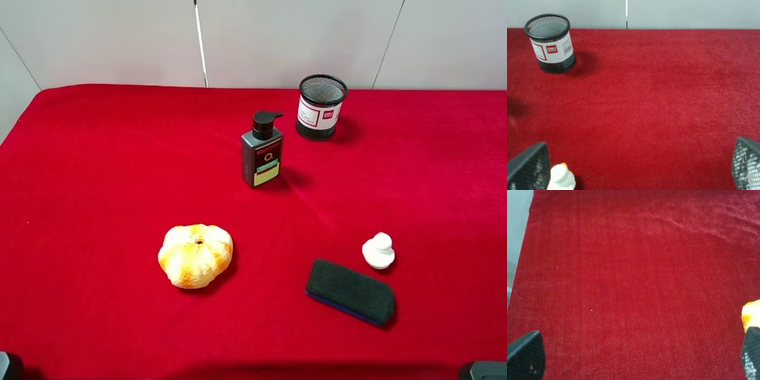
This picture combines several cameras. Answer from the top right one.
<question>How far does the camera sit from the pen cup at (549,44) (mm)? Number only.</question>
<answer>483</answer>
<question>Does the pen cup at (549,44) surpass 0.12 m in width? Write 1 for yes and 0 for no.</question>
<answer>0</answer>
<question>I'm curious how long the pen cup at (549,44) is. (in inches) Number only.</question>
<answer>5.0</answer>
